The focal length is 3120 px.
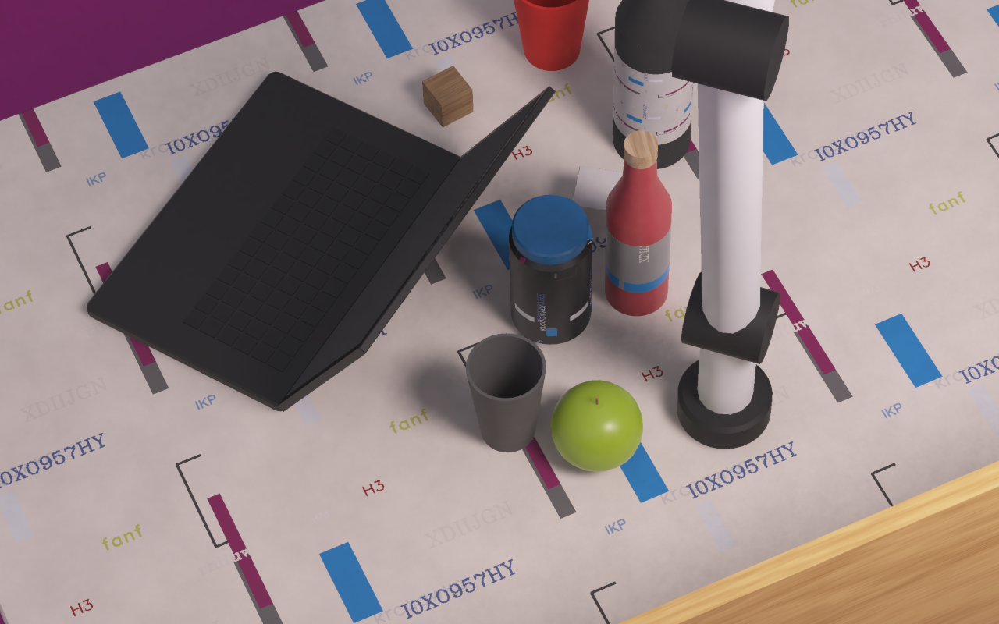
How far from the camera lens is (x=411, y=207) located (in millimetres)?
2991

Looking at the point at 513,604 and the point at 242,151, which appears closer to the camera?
the point at 513,604

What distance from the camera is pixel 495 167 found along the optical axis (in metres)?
2.801

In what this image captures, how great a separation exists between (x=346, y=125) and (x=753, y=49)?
0.839 m

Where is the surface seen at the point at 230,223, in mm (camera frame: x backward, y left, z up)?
(-2985, 258, 85)

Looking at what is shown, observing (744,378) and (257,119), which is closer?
(744,378)

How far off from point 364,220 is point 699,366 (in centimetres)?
38.2

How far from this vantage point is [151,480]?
2842 millimetres

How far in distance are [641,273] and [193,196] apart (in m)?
0.453

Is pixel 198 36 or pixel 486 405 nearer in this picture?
pixel 486 405

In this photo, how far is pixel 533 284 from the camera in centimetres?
283.1

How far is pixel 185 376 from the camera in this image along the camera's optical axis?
9.527ft

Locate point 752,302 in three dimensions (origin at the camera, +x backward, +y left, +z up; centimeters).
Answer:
(-267.3, -21.7, 0.8)

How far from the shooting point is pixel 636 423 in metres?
2.798

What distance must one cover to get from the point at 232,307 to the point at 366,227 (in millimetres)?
154

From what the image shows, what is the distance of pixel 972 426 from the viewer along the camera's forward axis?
112.50 inches

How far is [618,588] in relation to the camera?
9.092 feet
